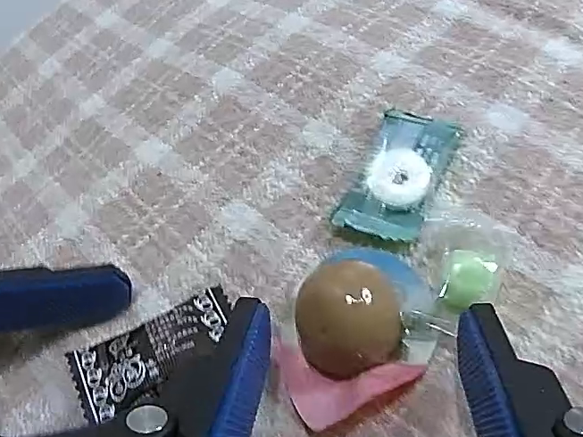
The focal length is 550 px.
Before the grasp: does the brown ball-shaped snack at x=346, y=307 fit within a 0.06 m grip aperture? Yes
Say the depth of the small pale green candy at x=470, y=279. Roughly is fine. 0.14 m
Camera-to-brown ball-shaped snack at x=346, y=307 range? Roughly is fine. 0.13 m
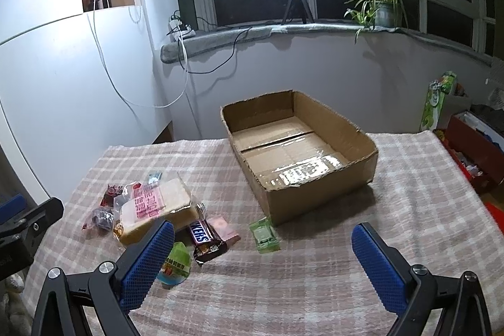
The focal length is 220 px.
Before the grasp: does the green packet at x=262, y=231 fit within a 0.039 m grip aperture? Yes
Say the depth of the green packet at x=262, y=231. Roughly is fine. 0.25 m
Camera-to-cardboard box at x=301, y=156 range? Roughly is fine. 0.36 m
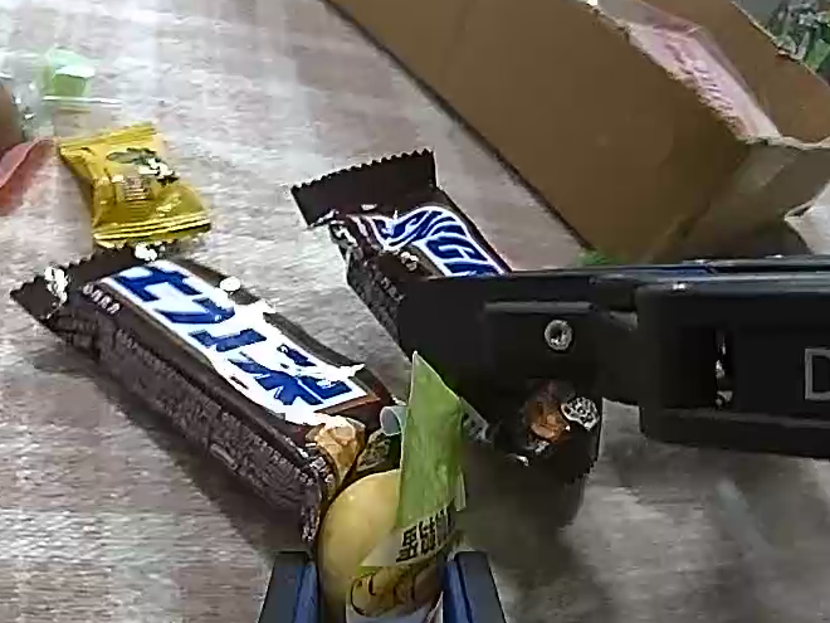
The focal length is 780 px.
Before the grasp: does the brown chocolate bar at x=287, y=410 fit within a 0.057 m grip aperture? Yes
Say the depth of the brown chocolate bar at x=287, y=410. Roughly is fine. 0.13 m
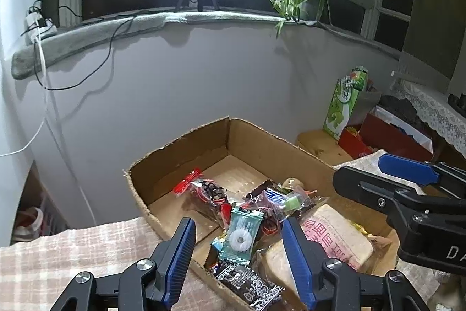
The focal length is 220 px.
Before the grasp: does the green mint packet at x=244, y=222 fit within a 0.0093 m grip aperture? No
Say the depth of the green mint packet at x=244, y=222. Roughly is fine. 0.17 m
